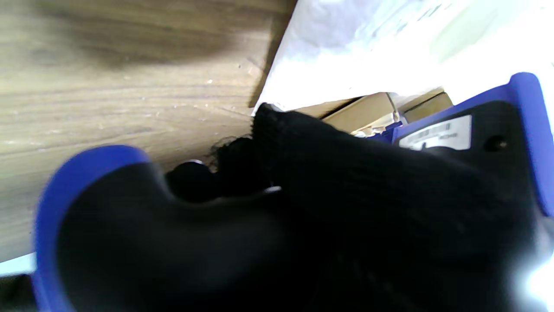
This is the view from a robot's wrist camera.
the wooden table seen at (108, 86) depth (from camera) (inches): 3.9
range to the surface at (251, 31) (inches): 4.1
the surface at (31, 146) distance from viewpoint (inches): 4.6
